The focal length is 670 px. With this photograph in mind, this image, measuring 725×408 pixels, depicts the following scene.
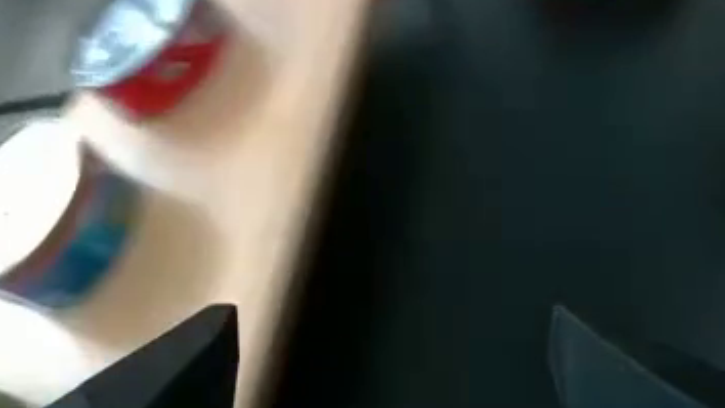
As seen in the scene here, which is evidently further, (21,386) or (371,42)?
(371,42)

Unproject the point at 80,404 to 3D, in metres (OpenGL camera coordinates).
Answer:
(-0.030, -0.021, -0.068)

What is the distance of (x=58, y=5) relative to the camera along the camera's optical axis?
284.0 cm

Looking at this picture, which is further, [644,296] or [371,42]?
[371,42]

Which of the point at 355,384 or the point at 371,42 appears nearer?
the point at 355,384

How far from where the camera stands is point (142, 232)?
1.014ft

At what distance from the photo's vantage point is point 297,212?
270 mm

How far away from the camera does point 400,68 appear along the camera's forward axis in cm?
34.7

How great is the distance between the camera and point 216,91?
338mm

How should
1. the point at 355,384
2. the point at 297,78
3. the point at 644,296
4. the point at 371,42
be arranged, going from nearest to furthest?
the point at 644,296 → the point at 355,384 → the point at 297,78 → the point at 371,42

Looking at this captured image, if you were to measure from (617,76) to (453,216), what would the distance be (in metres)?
0.090

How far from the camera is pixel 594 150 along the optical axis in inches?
10.62

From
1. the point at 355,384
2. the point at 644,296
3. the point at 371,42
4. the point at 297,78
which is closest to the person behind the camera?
the point at 644,296

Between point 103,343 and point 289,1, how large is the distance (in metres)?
0.192

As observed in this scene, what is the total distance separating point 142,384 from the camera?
0.073 meters

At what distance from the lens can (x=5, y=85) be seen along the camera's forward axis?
270.2cm

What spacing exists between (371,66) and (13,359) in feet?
0.760

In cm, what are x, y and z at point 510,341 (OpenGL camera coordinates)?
(5.5, -5.1, -24.6)

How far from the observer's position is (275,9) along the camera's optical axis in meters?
0.348

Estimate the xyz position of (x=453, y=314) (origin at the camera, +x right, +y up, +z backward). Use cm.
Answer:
(3.6, -4.4, -26.2)

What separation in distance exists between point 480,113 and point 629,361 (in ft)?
0.765

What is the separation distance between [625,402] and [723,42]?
0.232 meters

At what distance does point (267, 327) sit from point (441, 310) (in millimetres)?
70
